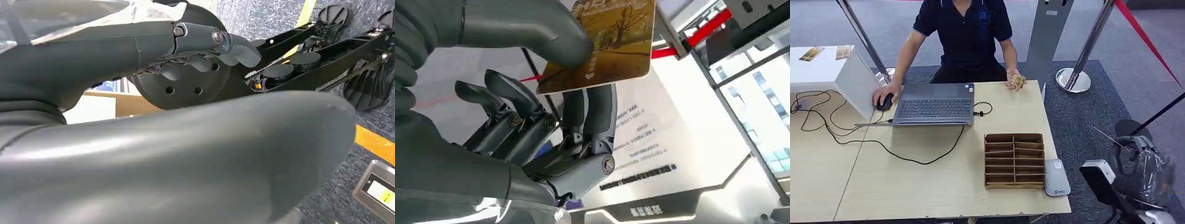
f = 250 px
From this vantage point, how far off is the point at [491, 64] in cm? Roughly is fine. Spell it out.
two hundred twenty-eight centimetres
From this vantage point, how far off is the point at [727, 181] in cm? Roughly is fine. Spell it out.
two hundred thirty-eight centimetres
From this vantage point, how far off is the point at [741, 209] in cm? Roughly is fine. Spell it out.
two hundred thirty-three centimetres
